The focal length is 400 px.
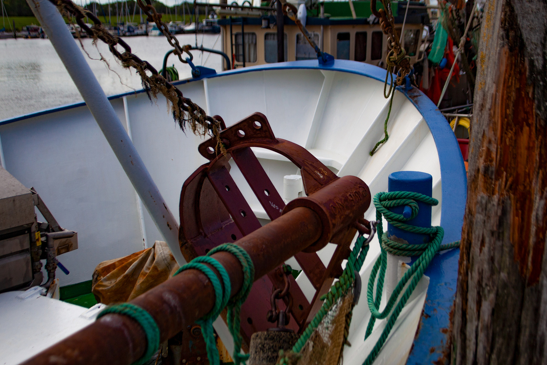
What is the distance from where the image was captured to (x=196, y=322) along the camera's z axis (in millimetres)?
728

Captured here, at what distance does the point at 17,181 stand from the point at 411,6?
9.12 metres

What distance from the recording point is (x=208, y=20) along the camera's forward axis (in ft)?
60.9

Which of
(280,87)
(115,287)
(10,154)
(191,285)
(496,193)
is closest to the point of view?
(191,285)

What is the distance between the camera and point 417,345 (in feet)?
3.93

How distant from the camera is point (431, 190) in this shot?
5.21 feet

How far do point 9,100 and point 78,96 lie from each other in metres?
2.74

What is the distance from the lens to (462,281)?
98cm

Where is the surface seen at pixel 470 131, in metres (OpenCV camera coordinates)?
(0.47, -0.12, 0.97)

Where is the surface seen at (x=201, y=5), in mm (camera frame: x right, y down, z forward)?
(-1293, -3164, 7246)

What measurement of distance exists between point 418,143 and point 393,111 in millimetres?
615

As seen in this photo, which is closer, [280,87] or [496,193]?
[496,193]

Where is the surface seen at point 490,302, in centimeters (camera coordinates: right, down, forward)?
(48, 26, 89)

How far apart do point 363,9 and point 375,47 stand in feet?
4.39

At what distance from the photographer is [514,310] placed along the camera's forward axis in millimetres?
862

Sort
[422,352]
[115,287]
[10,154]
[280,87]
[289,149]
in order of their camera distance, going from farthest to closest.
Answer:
[280,87]
[10,154]
[115,287]
[289,149]
[422,352]

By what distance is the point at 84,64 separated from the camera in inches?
67.8

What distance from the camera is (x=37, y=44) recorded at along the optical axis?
4431 cm

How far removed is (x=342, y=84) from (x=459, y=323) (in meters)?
3.62

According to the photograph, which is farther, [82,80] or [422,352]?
[82,80]

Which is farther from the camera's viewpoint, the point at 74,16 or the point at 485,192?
the point at 74,16

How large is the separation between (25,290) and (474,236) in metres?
2.14

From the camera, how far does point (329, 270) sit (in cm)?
137
